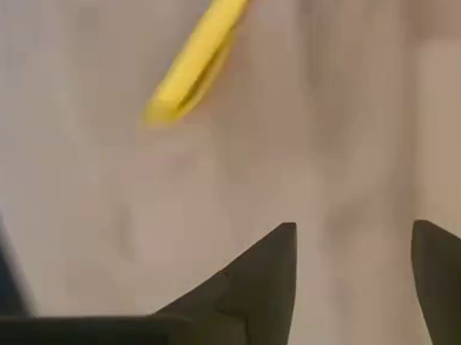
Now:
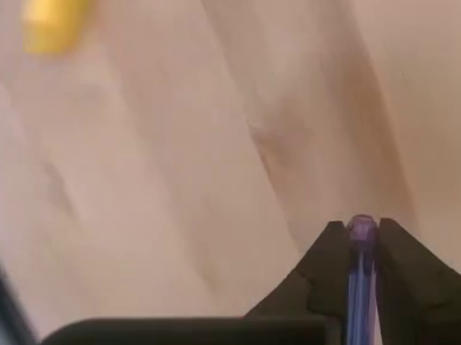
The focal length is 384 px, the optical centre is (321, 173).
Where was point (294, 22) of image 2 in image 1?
[379, 148]
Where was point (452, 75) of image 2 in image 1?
out of view
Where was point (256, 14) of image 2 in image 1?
[353, 136]
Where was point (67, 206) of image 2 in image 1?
[130, 250]
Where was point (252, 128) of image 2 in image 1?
[326, 215]
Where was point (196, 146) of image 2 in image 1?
[275, 220]
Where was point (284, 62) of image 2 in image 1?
[364, 174]
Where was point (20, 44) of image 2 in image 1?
[123, 104]
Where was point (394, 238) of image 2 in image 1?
on the gripper
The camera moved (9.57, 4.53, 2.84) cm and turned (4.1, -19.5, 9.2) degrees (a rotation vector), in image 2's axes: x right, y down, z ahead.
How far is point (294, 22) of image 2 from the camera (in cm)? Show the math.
Match in image 1: (379, 148)
Lens distortion: small
With the camera's turn undone = (379, 148) rotated by (-4.1, 19.5, -9.2) degrees = (522, 153)
Shift in x = 522 − 294 = 228 px
Pixels from centre = 522 − 321 = 201 px
Depth = (focal length × move right − pixels from centre × move ahead) ÷ shift = (384 × 9.57 − 201 × 2.84) ÷ 228 = (3674.88 − 570.84) ÷ 228 = 3104.04 ÷ 228 = 13.6 cm
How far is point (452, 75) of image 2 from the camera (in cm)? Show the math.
Match in image 1: out of view, so can't triangulate
Depth by eye ≈ 13.1 cm
